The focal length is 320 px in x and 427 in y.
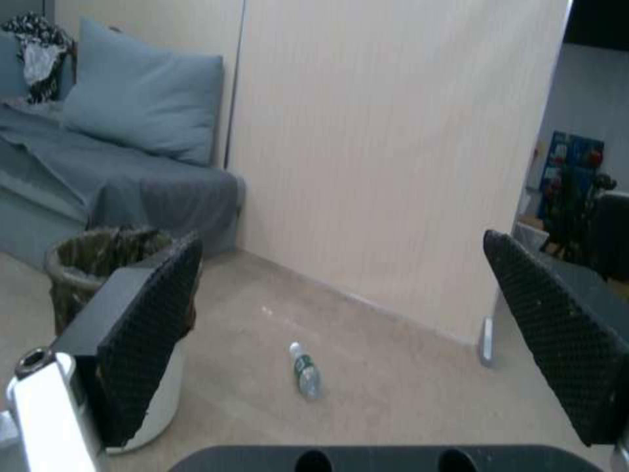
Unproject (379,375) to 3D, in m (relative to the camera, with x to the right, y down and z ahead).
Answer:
(0.196, 0.317, 0.965)

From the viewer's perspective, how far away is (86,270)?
593mm

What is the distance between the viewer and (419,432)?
780 mm

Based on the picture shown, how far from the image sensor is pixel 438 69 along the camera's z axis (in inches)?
48.83

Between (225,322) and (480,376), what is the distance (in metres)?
0.884

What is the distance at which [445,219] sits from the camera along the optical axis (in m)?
1.293

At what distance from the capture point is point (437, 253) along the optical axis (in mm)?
1319

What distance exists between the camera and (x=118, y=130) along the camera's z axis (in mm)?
1384

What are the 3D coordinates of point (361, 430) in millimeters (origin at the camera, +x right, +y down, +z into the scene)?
(110, 341, 744)

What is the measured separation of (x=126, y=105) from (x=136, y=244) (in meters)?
0.992

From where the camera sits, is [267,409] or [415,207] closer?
[267,409]

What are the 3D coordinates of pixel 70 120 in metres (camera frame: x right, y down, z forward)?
(-1.058, -0.376, 1.376)

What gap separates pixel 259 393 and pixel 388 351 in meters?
0.526

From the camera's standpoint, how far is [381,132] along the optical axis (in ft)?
4.399

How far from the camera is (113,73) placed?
1.435 metres

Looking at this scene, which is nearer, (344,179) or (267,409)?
(267,409)

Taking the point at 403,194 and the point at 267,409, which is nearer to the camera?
the point at 267,409

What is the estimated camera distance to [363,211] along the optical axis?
1.406 m

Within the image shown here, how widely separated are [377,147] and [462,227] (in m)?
0.423

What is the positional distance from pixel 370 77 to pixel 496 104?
487mm

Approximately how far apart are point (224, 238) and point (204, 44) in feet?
2.403

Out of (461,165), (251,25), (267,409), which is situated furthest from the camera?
(251,25)

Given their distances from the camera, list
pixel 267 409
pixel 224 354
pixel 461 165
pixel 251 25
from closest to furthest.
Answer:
1. pixel 267 409
2. pixel 224 354
3. pixel 461 165
4. pixel 251 25
